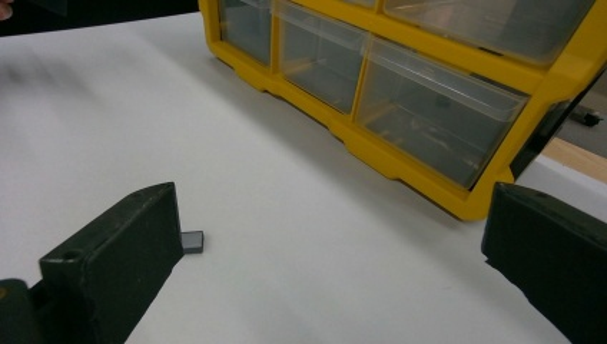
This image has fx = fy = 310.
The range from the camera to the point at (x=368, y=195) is 10.0 inches.
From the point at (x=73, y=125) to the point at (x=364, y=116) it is 10.8 inches.
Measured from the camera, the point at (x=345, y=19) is 9.7 inches away.
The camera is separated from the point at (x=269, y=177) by 10.4 inches.
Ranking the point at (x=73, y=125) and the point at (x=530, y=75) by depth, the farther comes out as the point at (x=73, y=125).
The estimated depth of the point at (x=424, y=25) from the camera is 8.2 inches.
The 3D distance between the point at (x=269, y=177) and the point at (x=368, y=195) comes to 3.3 inches.
